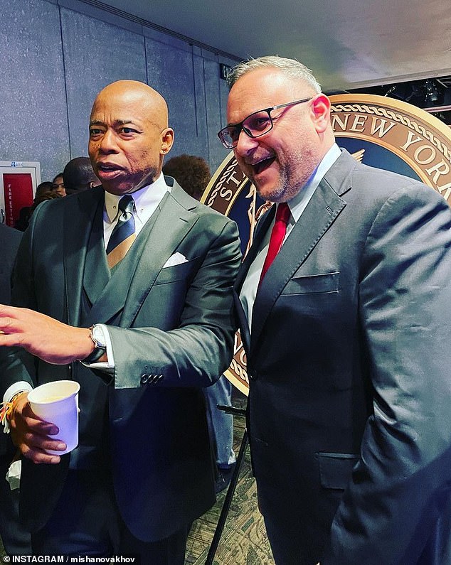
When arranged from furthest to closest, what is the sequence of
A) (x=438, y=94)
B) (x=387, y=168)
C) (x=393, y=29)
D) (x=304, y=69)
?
1. (x=438, y=94)
2. (x=393, y=29)
3. (x=387, y=168)
4. (x=304, y=69)

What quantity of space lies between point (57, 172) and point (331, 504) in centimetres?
435

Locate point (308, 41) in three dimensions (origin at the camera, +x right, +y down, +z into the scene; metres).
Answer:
(1.12, -3.27, 6.65)

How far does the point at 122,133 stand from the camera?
52.2 inches

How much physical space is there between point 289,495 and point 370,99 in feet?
4.78

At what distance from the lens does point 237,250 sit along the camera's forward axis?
1.45 metres

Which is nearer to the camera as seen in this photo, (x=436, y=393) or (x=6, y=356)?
(x=436, y=393)

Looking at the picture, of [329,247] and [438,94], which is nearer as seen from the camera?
[329,247]

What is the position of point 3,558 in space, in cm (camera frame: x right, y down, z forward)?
(-101, 126, 223)

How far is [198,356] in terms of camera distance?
125 centimetres

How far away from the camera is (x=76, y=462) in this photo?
1322 mm

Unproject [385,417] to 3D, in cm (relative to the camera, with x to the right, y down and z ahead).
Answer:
(30, 26, 93)

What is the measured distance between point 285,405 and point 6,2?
442 centimetres

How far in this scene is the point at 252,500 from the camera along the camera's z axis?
9.04 ft

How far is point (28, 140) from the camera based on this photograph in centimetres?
442

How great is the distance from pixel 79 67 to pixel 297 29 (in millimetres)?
2867

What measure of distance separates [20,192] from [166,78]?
2.71m

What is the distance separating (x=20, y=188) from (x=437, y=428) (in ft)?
13.9

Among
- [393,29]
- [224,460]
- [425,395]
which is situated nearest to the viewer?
[425,395]

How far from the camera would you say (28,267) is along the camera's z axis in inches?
56.3

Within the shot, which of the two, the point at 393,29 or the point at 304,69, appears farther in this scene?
the point at 393,29

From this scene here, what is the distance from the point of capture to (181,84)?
6430 mm

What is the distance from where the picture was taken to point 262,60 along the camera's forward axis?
1179mm
